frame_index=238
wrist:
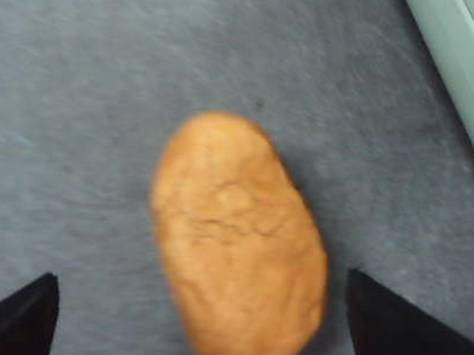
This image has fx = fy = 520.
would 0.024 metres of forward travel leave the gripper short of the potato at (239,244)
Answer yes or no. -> yes
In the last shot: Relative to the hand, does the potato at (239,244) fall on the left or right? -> right
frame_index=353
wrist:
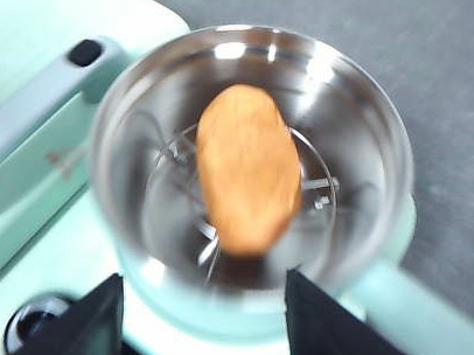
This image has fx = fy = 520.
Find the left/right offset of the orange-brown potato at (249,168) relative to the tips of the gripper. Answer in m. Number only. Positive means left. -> -0.022
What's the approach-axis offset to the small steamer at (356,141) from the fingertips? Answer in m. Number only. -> 0.150
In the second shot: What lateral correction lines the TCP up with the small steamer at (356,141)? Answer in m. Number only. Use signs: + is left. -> -0.078
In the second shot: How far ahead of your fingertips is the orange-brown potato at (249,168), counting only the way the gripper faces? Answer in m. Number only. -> 0.126
